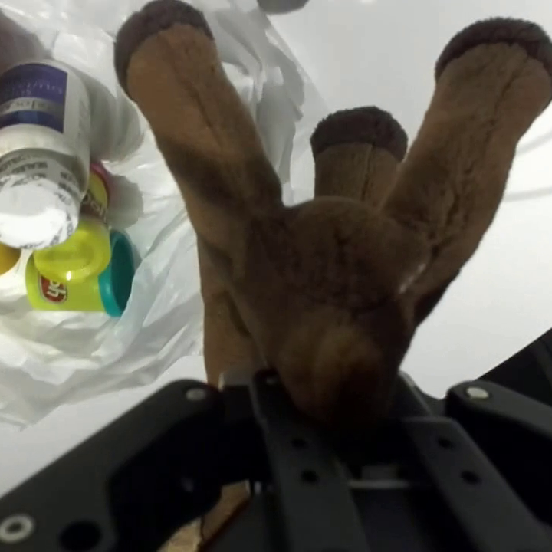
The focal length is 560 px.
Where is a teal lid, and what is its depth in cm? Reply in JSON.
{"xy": [116, 278], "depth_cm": 33.2}
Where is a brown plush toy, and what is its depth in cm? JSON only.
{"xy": [327, 271], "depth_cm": 11.9}
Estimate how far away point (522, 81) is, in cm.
12.3
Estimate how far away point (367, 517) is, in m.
0.09
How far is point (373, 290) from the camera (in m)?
0.12
